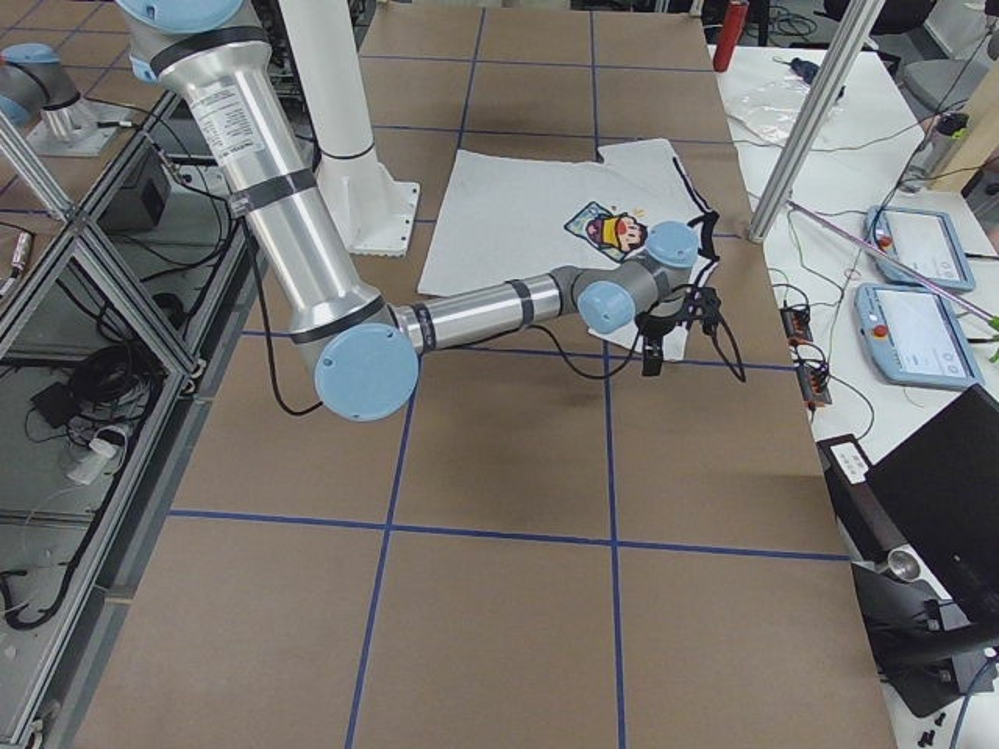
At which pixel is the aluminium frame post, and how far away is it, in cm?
(818, 111), 114.0 cm
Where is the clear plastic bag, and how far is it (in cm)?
(771, 108), 197.1 cm
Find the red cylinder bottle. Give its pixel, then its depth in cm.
(732, 25), 198.2 cm
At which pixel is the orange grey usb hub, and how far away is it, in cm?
(796, 323), 137.9 cm
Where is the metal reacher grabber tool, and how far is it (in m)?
(859, 241), 1.559 m
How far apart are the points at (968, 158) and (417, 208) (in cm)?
155.5
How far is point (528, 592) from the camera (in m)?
0.959
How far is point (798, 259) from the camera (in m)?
1.553
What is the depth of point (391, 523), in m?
1.028
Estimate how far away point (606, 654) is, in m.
0.908
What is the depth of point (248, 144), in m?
0.575
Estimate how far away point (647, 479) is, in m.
1.078
